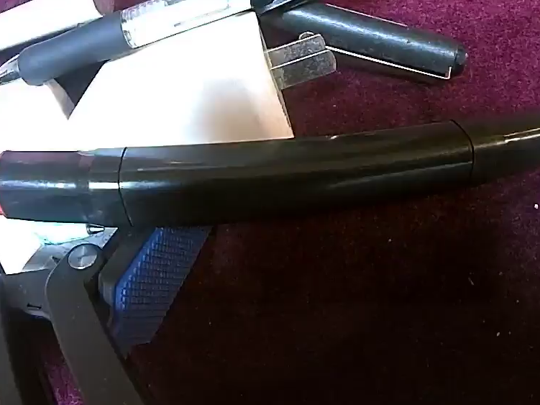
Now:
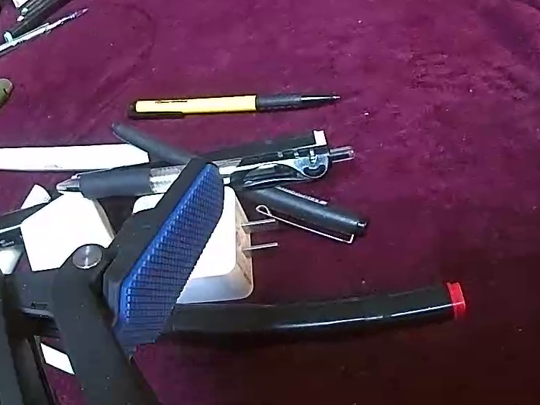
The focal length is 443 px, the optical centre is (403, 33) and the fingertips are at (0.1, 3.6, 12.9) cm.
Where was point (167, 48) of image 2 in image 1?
out of view
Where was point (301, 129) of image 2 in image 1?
out of view
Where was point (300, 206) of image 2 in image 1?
[361, 31]
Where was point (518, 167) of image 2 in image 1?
out of view
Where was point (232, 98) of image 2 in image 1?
out of view
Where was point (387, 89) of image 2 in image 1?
out of view
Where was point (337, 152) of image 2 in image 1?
out of view
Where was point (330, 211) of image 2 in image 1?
[407, 36]
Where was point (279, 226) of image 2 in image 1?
[331, 74]
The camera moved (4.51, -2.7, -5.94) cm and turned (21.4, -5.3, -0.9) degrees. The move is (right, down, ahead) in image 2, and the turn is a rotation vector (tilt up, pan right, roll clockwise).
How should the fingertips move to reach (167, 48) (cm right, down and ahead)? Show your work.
Match in image 1: out of view, so can't triangulate
Depth by eye ≈ 30.8 cm
Right of the camera ≈ -18.2 cm
Down from the camera ≈ 1.1 cm
From the fingertips = (right, down, depth) − fingertips = (-18.2, 1.1, 30.8) − (0.1, 3.6, 12.9) = (-18.3, -2.5, 17.9) cm
Between the fingers? no
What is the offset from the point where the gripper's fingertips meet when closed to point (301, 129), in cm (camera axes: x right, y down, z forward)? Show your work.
Match in image 1: out of view, so can't triangulate
Depth by eye ≈ 23.3 cm
Right of the camera ≈ -5.5 cm
Down from the camera ≈ 5.2 cm
From the fingertips = (right, down, depth) − fingertips = (-5.5, 5.2, 23.3) − (0.1, 3.6, 12.9) = (-5.6, 1.6, 10.4) cm
Between the fingers? no
